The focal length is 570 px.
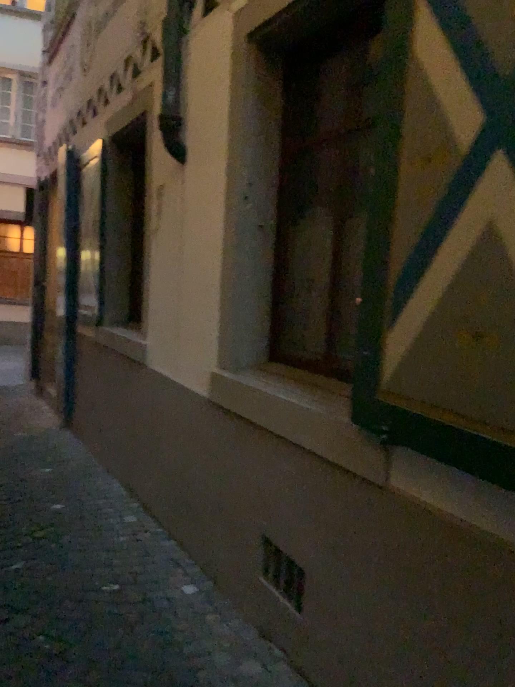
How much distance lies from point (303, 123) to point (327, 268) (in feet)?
2.90

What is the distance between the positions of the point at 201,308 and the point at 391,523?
1.63 metres

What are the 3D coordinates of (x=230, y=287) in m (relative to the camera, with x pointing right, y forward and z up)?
(-0.12, 2.64, 0.23)

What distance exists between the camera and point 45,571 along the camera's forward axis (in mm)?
2746

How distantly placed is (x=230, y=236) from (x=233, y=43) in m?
0.89

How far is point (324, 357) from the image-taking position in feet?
8.03

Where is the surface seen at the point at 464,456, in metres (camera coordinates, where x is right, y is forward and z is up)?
(0.49, 1.35, -0.29)

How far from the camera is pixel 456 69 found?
142 centimetres

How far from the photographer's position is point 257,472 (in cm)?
240

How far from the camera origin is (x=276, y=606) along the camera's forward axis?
223 centimetres

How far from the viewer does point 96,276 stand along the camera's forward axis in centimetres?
483

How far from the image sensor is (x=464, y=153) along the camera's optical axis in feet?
4.54

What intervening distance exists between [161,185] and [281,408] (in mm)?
1981

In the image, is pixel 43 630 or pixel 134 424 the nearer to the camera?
pixel 43 630

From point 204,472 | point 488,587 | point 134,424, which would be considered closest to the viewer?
point 488,587

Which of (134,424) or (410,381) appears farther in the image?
(134,424)

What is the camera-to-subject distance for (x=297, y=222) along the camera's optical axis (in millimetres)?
2621

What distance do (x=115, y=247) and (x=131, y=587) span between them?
282 centimetres

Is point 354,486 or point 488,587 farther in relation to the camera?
point 354,486

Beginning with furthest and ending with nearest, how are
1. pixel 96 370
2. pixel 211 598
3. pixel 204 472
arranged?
pixel 96 370, pixel 204 472, pixel 211 598

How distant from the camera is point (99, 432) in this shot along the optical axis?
4.56 m

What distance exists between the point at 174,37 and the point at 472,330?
8.80ft

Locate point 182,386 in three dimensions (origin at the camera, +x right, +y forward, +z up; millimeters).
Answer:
(-411, 3164, -280)
